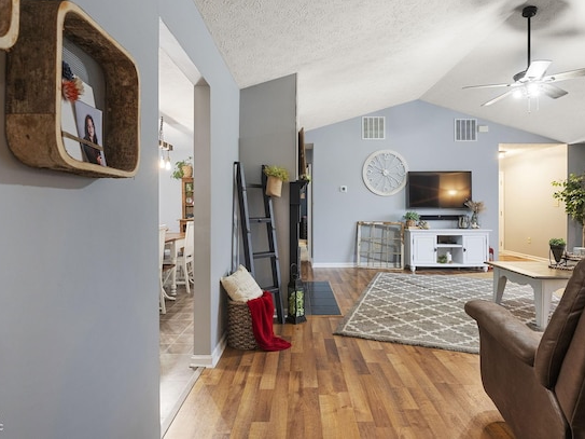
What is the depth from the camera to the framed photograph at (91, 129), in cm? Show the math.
Edges: (86, 103), (95, 164)
True span across the view ≈ 16.5 cm
Apparent span = √((95 - 86)² + (164 - 103)²) = 62 px
Focal length ≈ 370 px
Depth = focal length · true span / apparent span = 370 · 16.5 / 62 = 98.5 cm
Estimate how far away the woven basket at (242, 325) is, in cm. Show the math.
Edges: (242, 303), (242, 350)
True span across the view ≈ 38.0 cm
Apparent span = 350 - 303 = 47 px
Depth = focal length · true span / apparent span = 370 · 38.0 / 47 = 299.1 cm
